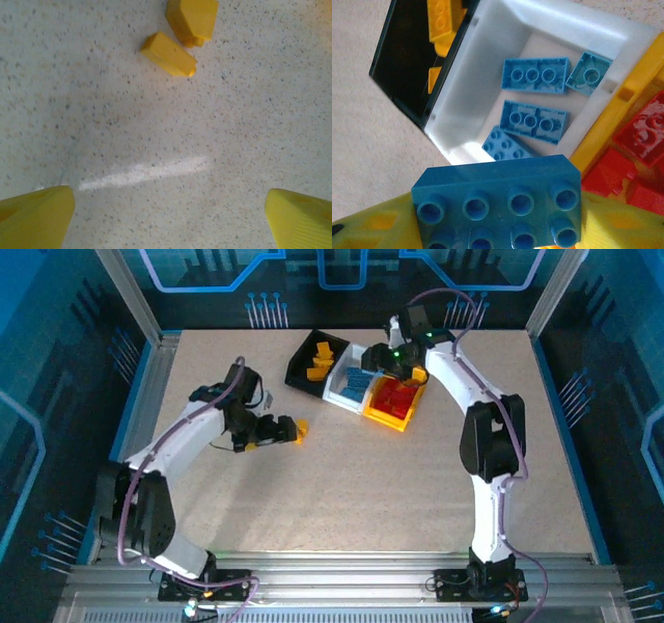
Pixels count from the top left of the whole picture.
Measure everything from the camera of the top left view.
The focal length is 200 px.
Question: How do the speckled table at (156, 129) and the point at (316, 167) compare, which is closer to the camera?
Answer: The speckled table at (156, 129), it seems.

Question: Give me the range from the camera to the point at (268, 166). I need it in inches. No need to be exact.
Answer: It's about 10 inches away.

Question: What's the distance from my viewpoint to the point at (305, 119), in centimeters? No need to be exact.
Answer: Around 27 centimeters.

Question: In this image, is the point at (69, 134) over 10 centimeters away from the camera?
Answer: Yep.

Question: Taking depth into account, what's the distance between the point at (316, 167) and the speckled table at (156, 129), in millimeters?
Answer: I'd say 266 millimeters.

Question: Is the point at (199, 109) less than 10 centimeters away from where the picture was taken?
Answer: Nope.

